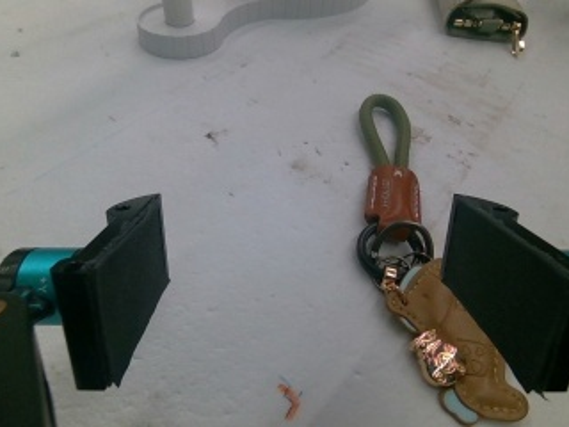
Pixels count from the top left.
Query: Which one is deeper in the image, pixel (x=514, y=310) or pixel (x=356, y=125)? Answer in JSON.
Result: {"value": "pixel (x=356, y=125)"}
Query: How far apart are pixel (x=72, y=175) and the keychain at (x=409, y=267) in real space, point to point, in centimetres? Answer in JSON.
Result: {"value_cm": 15.9}
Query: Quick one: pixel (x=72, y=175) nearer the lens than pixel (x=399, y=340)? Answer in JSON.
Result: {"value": false}
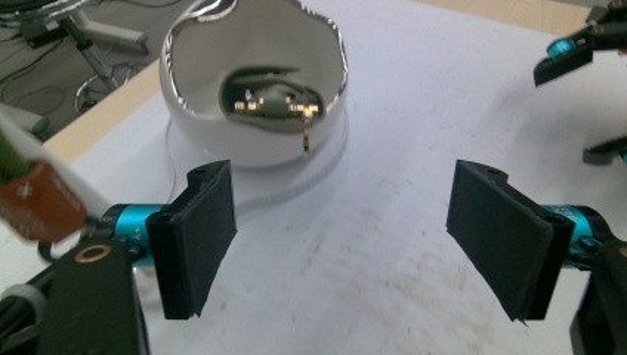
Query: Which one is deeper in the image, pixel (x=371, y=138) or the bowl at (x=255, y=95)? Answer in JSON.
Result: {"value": "pixel (x=371, y=138)"}
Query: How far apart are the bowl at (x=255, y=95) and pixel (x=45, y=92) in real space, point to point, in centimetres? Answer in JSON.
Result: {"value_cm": 160.5}
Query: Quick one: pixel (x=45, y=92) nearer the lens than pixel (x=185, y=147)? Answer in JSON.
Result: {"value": false}
